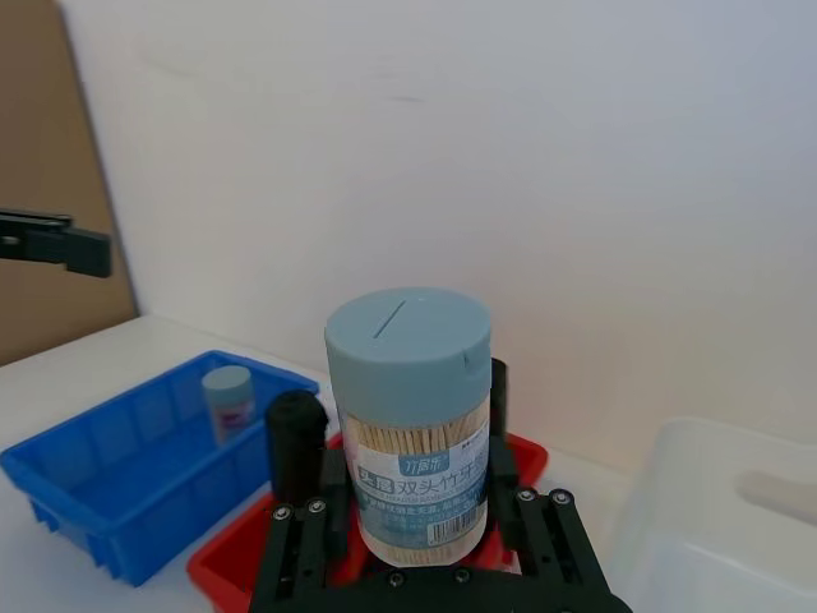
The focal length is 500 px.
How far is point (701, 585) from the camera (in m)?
0.375
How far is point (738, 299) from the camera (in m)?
0.396
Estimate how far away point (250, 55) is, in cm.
57.8
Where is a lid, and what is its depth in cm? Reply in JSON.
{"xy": [410, 348], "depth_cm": 12.5}
